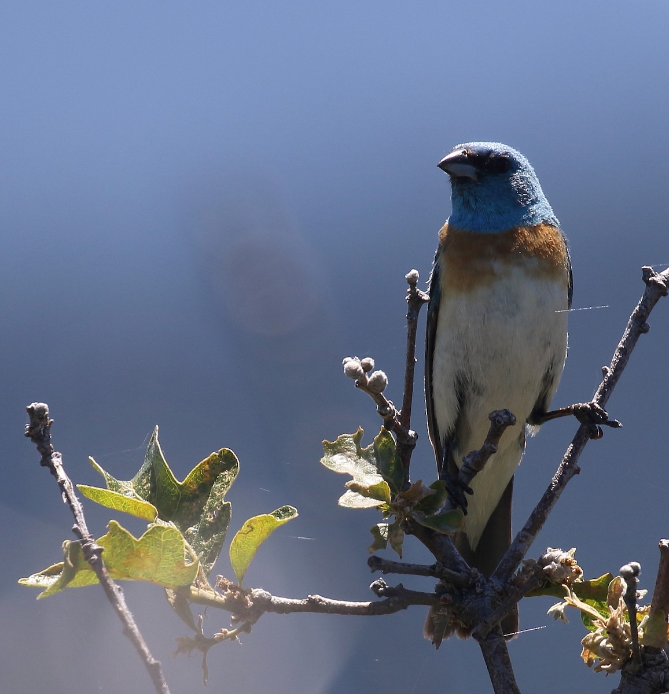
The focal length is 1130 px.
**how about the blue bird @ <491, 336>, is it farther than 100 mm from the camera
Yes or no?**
yes

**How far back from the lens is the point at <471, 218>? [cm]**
30.9 cm

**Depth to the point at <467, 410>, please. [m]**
0.302 m

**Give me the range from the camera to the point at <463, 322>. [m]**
0.291 m

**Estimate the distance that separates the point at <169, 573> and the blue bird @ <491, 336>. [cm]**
12.7 cm

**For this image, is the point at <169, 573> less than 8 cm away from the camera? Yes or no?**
no

